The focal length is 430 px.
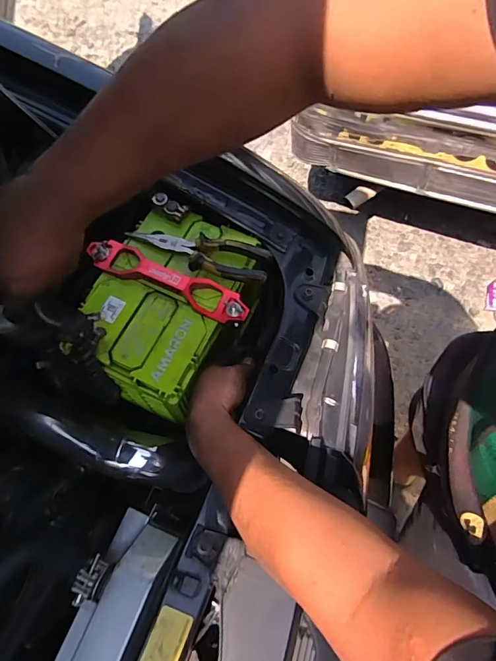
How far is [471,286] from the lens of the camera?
1618 mm

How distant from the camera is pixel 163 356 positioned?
51.7cm

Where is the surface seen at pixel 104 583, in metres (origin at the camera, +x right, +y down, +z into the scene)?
(-0.153, 0.269, 0.458)

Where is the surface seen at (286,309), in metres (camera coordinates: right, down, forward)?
(0.051, -0.027, 0.564)

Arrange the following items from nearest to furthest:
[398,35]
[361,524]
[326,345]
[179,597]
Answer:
1. [398,35]
2. [361,524]
3. [179,597]
4. [326,345]

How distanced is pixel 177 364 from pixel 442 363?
0.342 metres

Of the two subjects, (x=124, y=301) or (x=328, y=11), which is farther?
(x=124, y=301)

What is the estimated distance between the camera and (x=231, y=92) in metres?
0.282

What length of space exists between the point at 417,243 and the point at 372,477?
4.084ft

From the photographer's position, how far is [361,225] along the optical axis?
182.9 cm

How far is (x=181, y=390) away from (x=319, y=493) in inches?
8.13

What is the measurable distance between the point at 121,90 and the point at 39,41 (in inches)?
17.04

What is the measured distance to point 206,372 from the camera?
54.4 centimetres

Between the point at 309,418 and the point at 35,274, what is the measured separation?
0.349 m

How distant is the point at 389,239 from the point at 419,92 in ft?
5.202

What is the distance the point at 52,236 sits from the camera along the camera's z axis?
0.379m

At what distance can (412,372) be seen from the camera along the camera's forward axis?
146.7cm

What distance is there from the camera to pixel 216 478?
17.42 inches

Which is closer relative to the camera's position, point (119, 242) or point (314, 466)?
point (314, 466)

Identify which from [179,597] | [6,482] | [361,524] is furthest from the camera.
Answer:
[6,482]

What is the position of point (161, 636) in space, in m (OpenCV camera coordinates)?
(-0.087, 0.309, 0.435)

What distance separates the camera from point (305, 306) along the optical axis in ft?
1.854

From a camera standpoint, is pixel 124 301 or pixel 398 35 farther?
pixel 124 301
